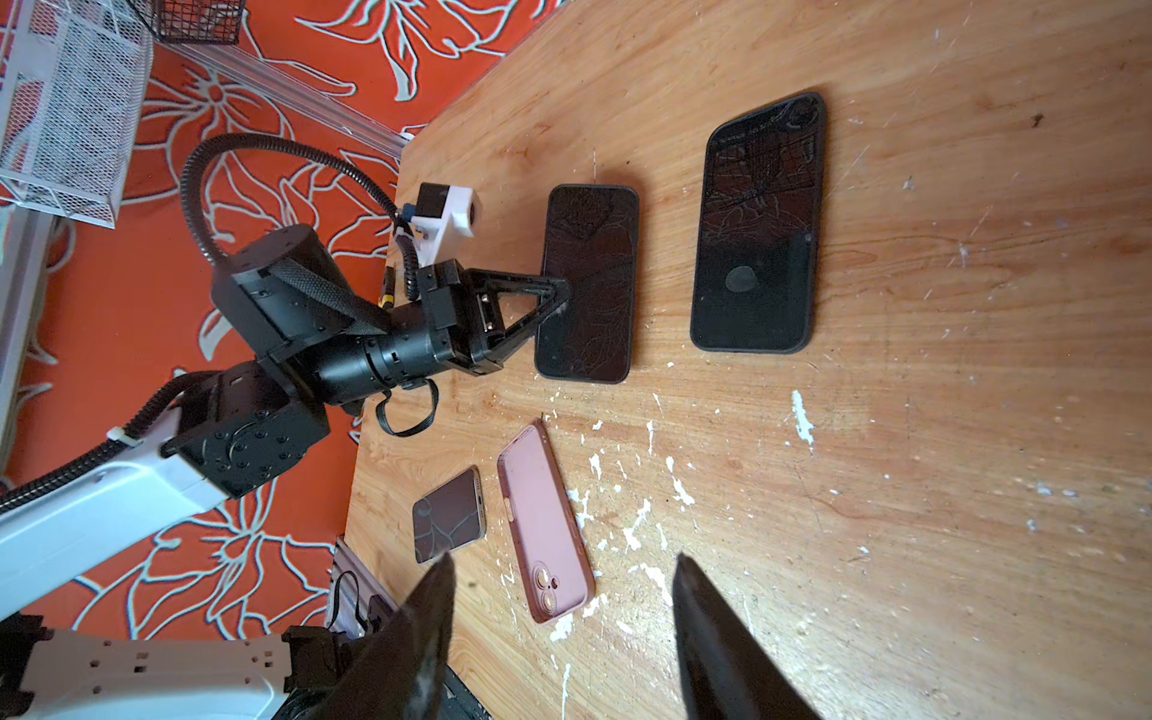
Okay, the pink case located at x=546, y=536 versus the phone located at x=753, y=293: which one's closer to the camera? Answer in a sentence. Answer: Of the pink case located at x=546, y=536 and the phone located at x=753, y=293, the lower depth value goes to the phone.
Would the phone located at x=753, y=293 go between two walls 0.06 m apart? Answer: Nope.
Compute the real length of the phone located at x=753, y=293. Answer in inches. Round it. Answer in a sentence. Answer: Based on the photo, the length of the phone located at x=753, y=293 is estimated at 6 in.
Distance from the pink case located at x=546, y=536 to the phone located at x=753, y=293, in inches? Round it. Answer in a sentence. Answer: The real-world distance between the phone located at x=753, y=293 and the pink case located at x=546, y=536 is approximately 10 in.
